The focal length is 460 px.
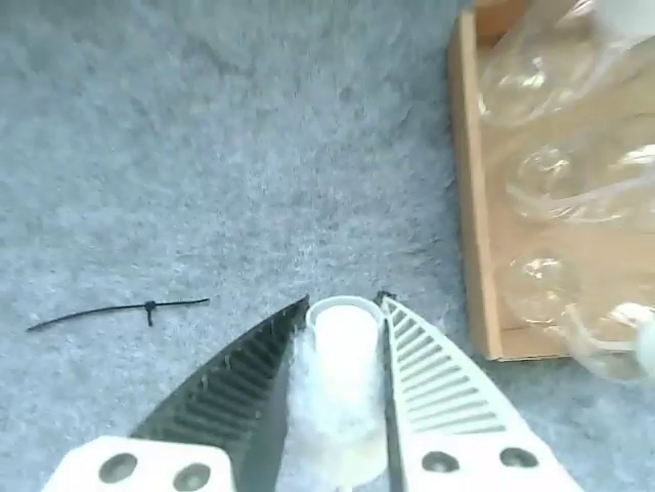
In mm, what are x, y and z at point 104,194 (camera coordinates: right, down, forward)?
(-121, -28, 254)

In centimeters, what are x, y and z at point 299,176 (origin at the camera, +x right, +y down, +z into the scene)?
(-1.4, -3.7, 24.3)

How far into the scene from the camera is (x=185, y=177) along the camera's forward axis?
0.249 meters

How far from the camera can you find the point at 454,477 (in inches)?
2.76

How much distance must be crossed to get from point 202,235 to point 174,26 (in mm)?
107

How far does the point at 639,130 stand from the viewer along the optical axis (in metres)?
0.226

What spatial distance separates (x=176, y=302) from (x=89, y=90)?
4.78 inches

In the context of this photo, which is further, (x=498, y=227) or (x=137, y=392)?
(x=137, y=392)

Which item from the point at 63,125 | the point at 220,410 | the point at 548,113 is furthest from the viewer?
the point at 63,125

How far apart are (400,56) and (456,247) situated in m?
0.100

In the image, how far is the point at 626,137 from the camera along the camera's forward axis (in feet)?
0.744

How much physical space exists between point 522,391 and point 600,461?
59 mm

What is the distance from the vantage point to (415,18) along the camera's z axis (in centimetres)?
22.5

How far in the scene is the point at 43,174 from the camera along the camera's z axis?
0.255 meters

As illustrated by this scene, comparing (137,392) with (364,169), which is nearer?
(364,169)

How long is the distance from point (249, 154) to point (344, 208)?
5.8 centimetres

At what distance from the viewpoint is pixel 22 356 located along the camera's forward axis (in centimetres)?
27.3

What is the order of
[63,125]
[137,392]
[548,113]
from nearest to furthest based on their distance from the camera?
[548,113]
[63,125]
[137,392]

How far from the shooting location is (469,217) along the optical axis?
218 mm

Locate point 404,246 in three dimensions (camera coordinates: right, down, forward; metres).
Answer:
(0.041, 0.000, 0.245)

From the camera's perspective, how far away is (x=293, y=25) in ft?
0.754

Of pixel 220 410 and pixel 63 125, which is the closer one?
pixel 220 410

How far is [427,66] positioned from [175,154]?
0.137 m
